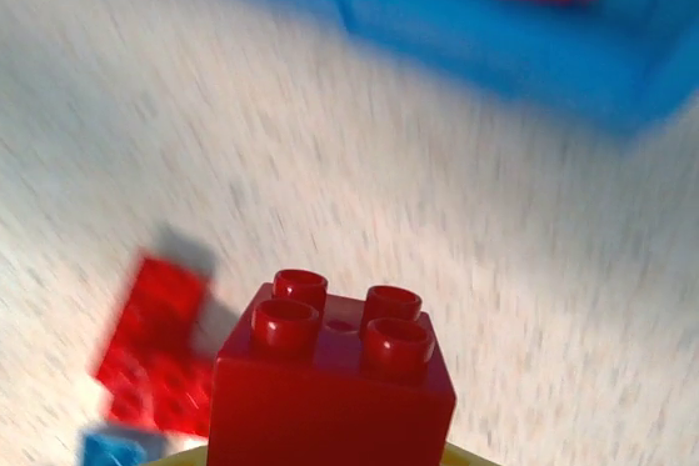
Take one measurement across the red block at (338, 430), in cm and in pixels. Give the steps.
Physical size ≈ 3.1 cm
Opposite edges: (211, 419), (444, 440)
Size in pixels = √((444 - 211)² + (440 - 419)²) = 234 px
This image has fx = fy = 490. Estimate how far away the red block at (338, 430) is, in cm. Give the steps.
Depth = focal length · physical size / size in pixels = 490 · 3.1 / 234 = 6.5 cm
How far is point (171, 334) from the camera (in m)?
0.213
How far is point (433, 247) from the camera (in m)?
0.207
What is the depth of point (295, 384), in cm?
6.5
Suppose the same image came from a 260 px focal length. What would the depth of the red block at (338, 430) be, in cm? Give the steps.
Depth = focal length · physical size / size in pixels = 260 · 3.1 / 234 = 3.4 cm
